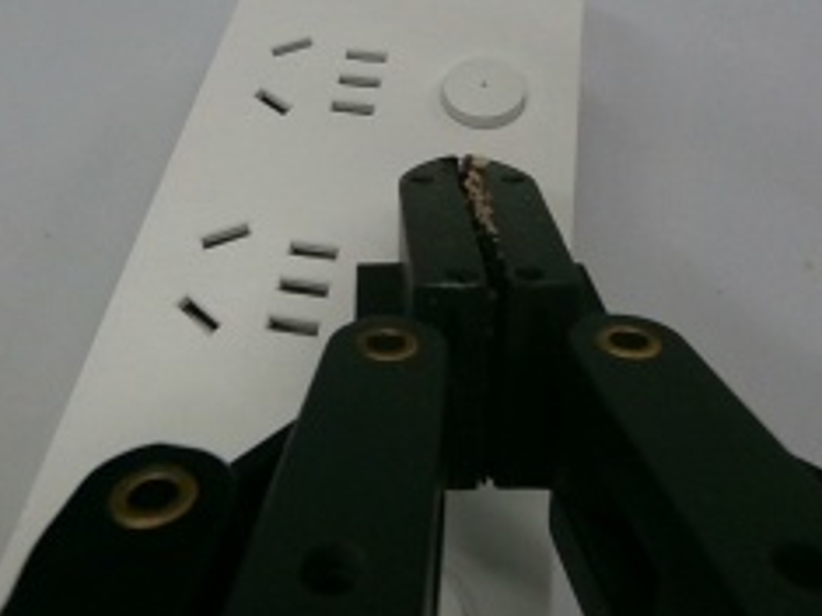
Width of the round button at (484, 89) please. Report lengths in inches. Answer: ~0.6 inches.
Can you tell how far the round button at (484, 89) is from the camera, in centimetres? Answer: ~13.3 centimetres.
